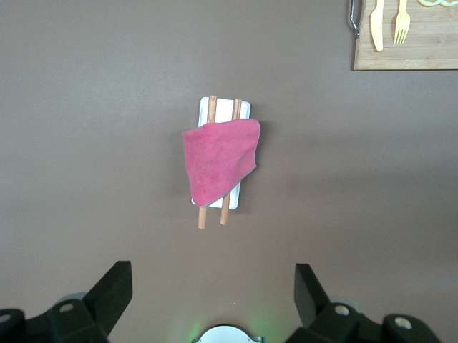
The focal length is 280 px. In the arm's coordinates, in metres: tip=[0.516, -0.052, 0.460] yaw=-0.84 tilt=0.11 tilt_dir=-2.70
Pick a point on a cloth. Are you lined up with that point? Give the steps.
Cloth: pixel (220, 149)
Going straight down, the gripper lands at: (231, 171)
Error right in the image ~ -0.019 m
Error up in the image ~ 0.043 m
Image right, in the arm's axes = (cos(yaw), sin(yaw)) = (cos(-0.84), sin(-0.84)) = (0.667, -0.745)
Image up, in the arm's axes = (-sin(yaw), cos(yaw)) = (0.745, 0.667)
Move = error right * image right + error up * image up = -0.019 * (0.667, -0.745) + 0.043 * (0.745, 0.667) = (0.019, 0.043) m
Target = tip + move = (0.516, -0.052) + (0.019, 0.043) = (0.535, -0.009) m
Length of the move = sqrt(0.019**2 + 0.043**2) = 0.047 m
Lined up (within 0.02 m)? 0.047 >= 0.02, so no
